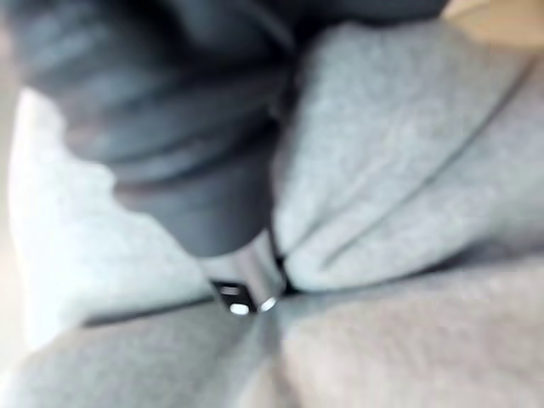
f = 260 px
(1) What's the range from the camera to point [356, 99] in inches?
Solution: Depth: 2.4 inches.
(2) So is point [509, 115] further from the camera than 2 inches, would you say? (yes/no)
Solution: Yes.
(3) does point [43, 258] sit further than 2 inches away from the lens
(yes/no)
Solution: Yes.
